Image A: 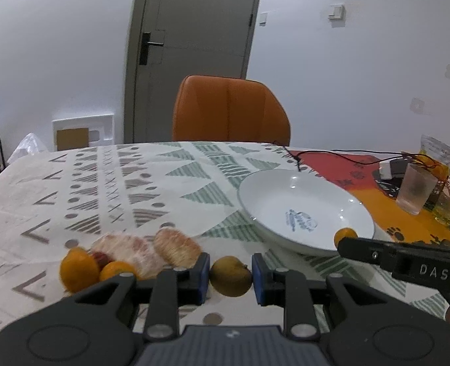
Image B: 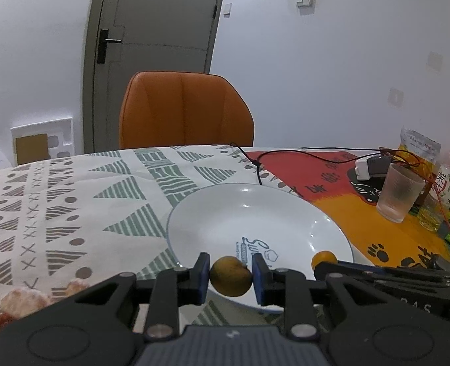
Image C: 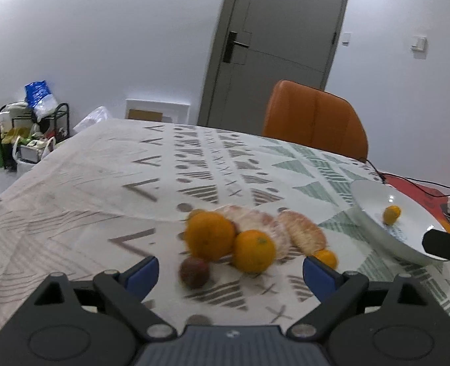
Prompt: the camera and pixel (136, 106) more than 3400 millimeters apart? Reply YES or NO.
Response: NO

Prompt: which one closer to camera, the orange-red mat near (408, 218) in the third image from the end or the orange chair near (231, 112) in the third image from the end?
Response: The orange-red mat

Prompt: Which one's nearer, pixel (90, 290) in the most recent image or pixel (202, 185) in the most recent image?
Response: Pixel (90, 290) in the most recent image

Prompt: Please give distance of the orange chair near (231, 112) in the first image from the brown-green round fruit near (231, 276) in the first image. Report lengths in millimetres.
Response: 850 millimeters

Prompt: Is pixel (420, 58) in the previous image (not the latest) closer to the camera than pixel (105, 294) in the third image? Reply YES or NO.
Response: NO

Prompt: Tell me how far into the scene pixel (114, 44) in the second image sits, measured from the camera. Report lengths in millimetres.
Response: 1293 millimeters

